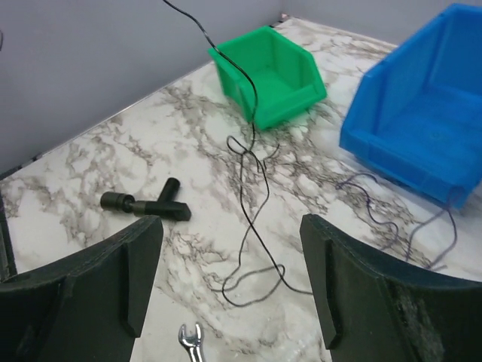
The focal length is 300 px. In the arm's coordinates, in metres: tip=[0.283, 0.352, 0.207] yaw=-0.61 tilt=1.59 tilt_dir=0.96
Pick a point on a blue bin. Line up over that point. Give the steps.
Blue bin: pixel (412, 124)
Where the gripper would land: (268, 327)
Gap right in the image ≈ 0.226 m
Gap up in the image ≈ 0.253 m
Image right, in the arm's axes = (cos(yaw), sin(yaw)) = (cos(-0.61), sin(-0.61)) = (0.820, -0.573)
Image up, in the arm's axes = (-sin(yaw), cos(yaw)) = (0.573, 0.820)
Move = gap right * image right + gap up * image up = 0.226 * (0.820, -0.573) + 0.253 * (0.573, 0.820) = (0.330, 0.078) m
Target = tip + move = (0.283, 0.352) + (0.330, 0.078) = (0.613, 0.430) m
Length of the move = sqrt(0.330^2 + 0.078^2) = 0.339 m
Already lined up (within 0.02 m)? 0.339 >= 0.02, so no
